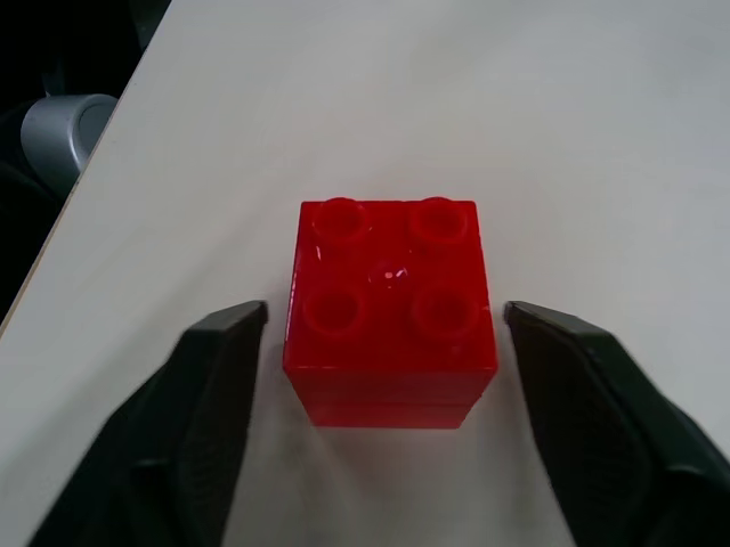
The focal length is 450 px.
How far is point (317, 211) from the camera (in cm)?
8.5
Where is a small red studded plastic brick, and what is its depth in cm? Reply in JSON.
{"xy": [392, 311], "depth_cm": 7.6}
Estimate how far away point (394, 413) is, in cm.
8.5
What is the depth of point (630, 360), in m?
0.068
